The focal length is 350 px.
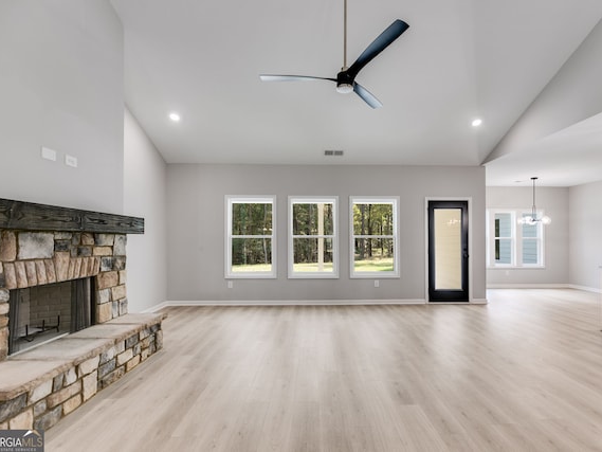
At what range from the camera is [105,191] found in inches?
147

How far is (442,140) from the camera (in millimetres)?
5978

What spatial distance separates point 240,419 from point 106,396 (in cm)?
118

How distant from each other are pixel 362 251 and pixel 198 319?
3.21m

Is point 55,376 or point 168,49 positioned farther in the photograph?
point 168,49

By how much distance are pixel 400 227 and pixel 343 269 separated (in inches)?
53.9

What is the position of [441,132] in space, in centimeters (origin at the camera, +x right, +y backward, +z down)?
(234, -577, -154)

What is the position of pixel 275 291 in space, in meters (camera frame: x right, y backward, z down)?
(-0.47, -6.71, 1.24)

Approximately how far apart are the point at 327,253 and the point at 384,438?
15.7 ft

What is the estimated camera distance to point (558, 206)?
8.76 meters

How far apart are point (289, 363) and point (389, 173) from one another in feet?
14.7

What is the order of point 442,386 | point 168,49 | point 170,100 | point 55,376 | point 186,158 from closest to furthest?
point 55,376 → point 442,386 → point 168,49 → point 170,100 → point 186,158

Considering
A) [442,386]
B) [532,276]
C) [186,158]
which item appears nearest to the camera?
[442,386]

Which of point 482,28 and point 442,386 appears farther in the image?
point 482,28

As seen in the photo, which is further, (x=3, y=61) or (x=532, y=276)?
(x=532, y=276)

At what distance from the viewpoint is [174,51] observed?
4344 millimetres

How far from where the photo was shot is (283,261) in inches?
265

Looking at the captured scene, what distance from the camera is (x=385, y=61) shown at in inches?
174

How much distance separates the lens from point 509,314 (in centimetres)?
564

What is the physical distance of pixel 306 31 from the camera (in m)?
4.06

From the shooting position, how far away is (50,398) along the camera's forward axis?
7.84 feet

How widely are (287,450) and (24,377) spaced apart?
5.34ft

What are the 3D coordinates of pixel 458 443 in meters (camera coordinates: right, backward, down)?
(0.95, -2.10, 1.31)
